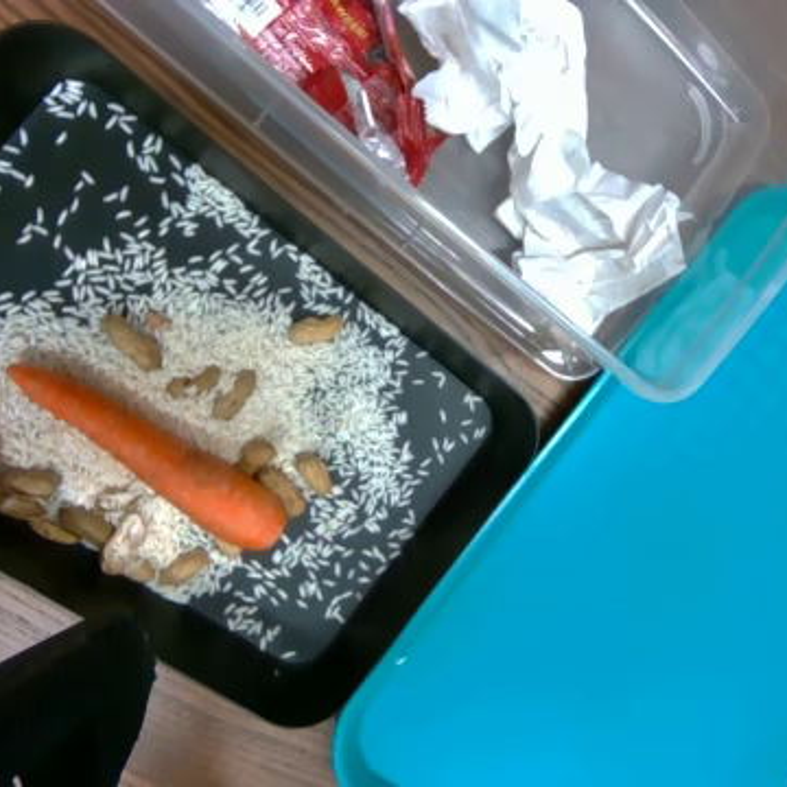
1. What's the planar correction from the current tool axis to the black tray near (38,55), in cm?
Move 18.1cm to the left and 7.1cm up.
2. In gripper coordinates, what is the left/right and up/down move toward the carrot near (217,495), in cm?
Shift 11.8cm to the left and 10.2cm down.
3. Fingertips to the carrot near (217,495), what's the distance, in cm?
24.2cm away.
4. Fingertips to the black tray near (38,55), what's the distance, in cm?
31.0cm away.
